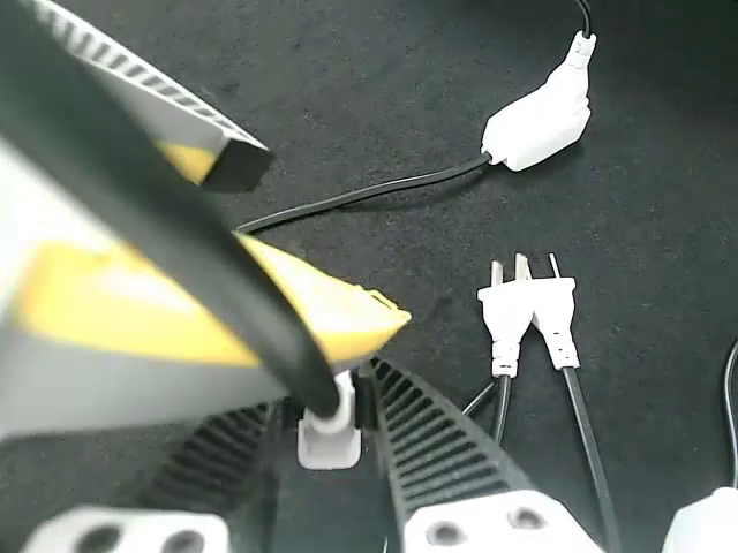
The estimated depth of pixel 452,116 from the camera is 270 millimetres.
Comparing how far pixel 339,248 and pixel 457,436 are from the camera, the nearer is pixel 457,436.
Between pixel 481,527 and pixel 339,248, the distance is 169 millimetres.
